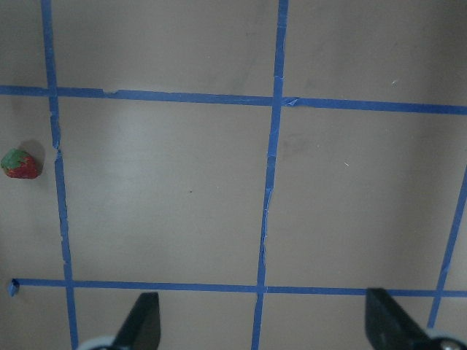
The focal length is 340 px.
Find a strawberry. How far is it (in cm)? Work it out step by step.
Location: (18, 164)
Opposite edges: (19, 149), (19, 178)
Span in the image = 178 − 149 = 29 px
Actual span ≈ 3.1 cm
Distance from the camera = focal length × actual span ÷ span in the image = 340 × 3.1 ÷ 29 = 36.3 cm
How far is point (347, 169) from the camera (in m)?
0.395
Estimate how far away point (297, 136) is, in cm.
38.3
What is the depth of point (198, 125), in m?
0.376
